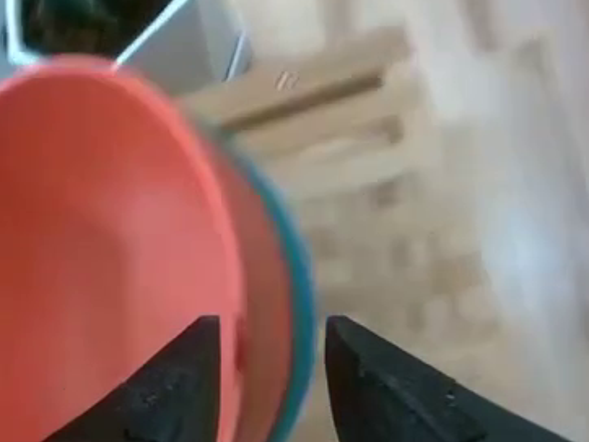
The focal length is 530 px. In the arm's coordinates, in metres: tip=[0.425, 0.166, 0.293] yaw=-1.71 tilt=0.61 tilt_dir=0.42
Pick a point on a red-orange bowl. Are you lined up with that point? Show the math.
Red-orange bowl: pixel (61, 257)
Spot straight below the gripper: (383, 331)
Gap right in the picture ≈ -0.109 m
Gap up in the picture ≈ 0.031 m
Picture right, in the arm's axes = (cos(yaw), sin(yaw)) = (cos(-1.71), sin(-1.71)) = (-0.139, -0.990)
Picture up, in the arm's axes = (-sin(yaw), cos(yaw)) = (0.990, -0.139)
Move = gap right * picture right + gap up * picture up = -0.109 * (-0.139, -0.990) + 0.031 * (0.990, -0.139) = (0.046, 0.104) m
Target = tip + move = (0.425, 0.166) + (0.046, 0.104) = (0.471, 0.270) m
Distance to move = sqrt(0.046^2 + 0.104^2) = 0.114 m
Lined up (within 0.02 m)? 0.114 >= 0.02, so no
